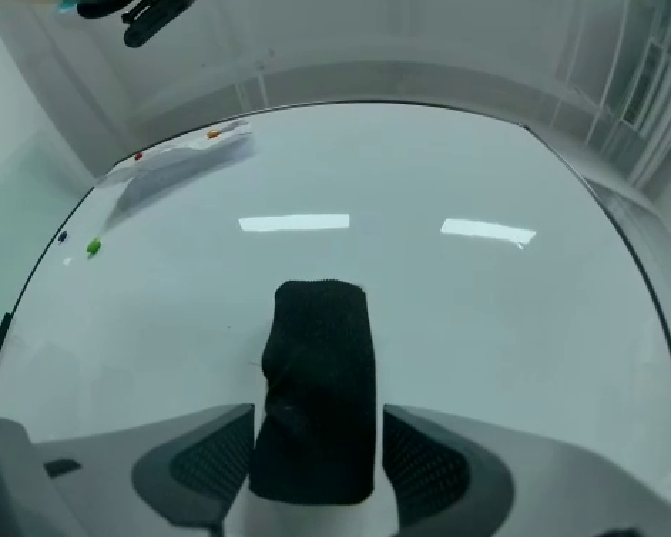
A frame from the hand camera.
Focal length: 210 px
- Find the distance between the spot at pixel (480, 230) and the spot at pixel (126, 208). [millimetres]
- It's about 488 millimeters.
- Tell me the distance from the viewpoint to the spot at pixel (126, 208). [millimetres]
- The depth is 266 millimeters.
- Quick check: how far is the spot at pixel (252, 366) from the spot at pixel (201, 311)? [millimetres]
- That's roughly 64 millimeters.
- Please tell me the depth of the spot at pixel (201, 311) as seen from the camera. [millimetres]
- 144 millimeters.
